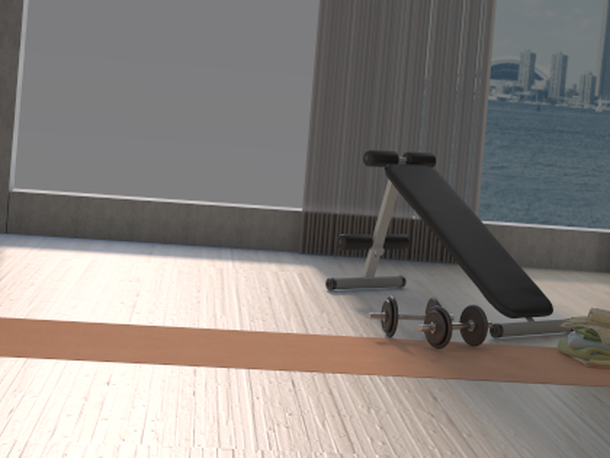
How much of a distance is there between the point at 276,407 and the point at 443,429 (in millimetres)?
548

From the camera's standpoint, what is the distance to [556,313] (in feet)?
21.4

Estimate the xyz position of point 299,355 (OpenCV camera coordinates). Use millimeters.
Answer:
(-15, 486, 5075)

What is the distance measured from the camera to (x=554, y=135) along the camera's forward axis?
37.5m

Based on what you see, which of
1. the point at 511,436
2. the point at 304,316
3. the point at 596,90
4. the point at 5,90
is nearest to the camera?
the point at 511,436

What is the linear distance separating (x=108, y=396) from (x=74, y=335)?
3.12ft

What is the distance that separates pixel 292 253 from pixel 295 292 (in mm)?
1516

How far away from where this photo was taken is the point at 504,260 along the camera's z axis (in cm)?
614

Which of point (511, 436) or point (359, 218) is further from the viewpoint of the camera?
point (359, 218)

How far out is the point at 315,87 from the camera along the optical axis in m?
7.99

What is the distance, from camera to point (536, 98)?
3762cm

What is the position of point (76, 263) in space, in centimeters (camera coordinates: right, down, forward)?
(-121, 18, 702)

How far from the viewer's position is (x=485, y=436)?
407cm

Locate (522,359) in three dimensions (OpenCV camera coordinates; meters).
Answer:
(0.89, 0.53, 5.29)

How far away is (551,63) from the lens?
3737 cm

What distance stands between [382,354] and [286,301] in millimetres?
1173

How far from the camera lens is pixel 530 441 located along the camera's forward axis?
4.05m

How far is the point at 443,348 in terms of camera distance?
5419mm

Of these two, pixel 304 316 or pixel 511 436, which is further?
pixel 304 316

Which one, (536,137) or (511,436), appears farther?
(536,137)

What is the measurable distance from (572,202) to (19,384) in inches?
1346

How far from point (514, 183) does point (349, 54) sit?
101 feet

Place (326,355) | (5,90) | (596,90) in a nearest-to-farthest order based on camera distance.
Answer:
(326,355) < (5,90) < (596,90)
